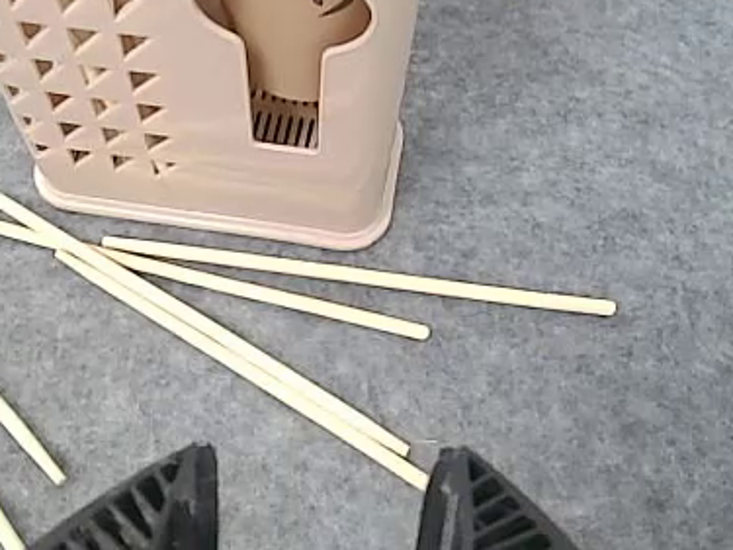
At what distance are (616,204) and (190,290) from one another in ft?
0.566

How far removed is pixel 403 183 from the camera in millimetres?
364

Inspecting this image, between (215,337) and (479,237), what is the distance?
11.1 cm

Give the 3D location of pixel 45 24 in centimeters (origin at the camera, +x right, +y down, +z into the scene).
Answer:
(-9.5, -7.4, 26.0)

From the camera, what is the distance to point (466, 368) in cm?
32.3

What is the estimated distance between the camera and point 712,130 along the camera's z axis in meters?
0.387

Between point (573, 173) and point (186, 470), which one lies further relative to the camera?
point (573, 173)

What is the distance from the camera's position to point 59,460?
29.5cm

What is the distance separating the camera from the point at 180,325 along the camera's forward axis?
1.054 ft

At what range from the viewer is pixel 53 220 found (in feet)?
1.128

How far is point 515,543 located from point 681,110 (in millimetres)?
318

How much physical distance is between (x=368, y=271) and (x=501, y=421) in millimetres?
75

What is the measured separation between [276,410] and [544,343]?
102mm

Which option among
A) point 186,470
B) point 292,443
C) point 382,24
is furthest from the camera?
point 292,443

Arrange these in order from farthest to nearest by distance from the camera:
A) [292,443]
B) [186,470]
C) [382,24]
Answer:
[292,443], [382,24], [186,470]

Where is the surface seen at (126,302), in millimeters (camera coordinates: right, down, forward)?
(-91, 10, 327)

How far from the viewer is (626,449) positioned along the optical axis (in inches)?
12.27

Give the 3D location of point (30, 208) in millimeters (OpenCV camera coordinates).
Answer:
(-134, -27, 346)

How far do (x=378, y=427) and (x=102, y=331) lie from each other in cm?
10.8

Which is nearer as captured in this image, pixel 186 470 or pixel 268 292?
pixel 186 470

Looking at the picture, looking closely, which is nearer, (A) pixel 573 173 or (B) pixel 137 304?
(B) pixel 137 304

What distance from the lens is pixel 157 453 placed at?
11.71 inches

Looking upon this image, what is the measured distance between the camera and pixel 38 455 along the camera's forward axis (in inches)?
11.47
